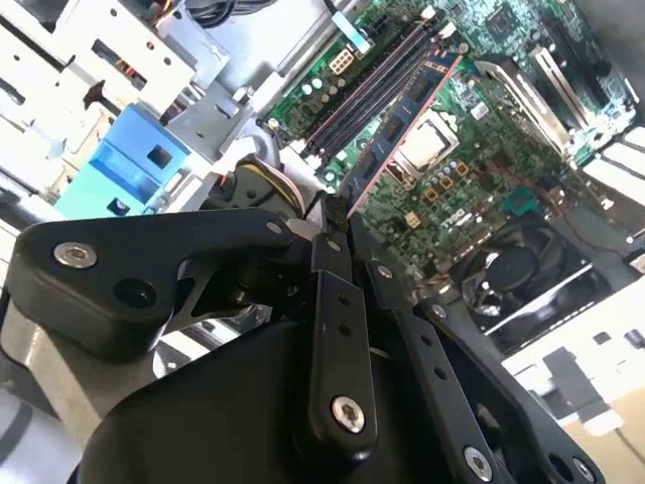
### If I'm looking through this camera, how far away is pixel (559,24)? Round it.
approximately 32 cm

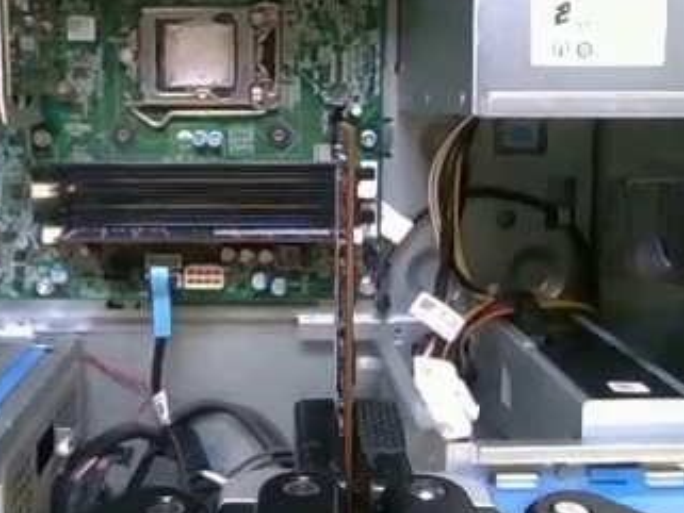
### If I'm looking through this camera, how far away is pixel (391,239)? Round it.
approximately 42 cm

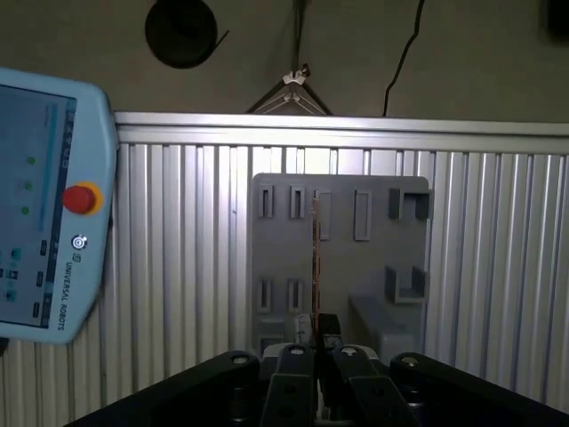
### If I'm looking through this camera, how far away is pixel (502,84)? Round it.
approximately 121 cm

